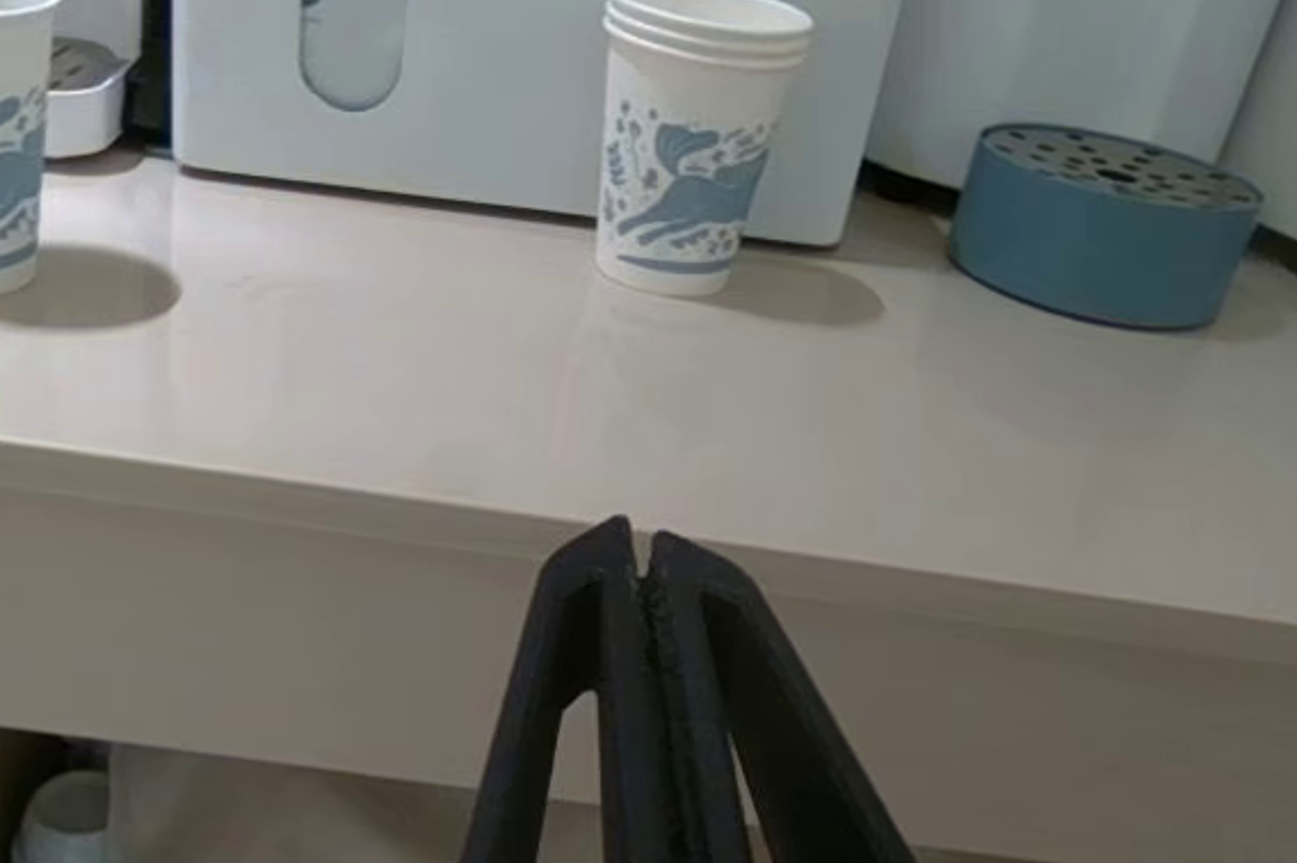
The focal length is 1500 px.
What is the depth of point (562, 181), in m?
0.607
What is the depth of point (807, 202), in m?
0.617
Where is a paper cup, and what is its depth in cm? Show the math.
Pixel: (688, 101)
Opposite edges: (606, 122), (767, 159)
Span in the image = sqrt((767 - 606)**2 + (159 - 122)**2) = 165 px
True span ~ 5.9 cm
Distance from the camera = focal length * true span / span in the image = 1500 * 5.9 / 165 = 53.6 cm
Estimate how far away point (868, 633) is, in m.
0.430
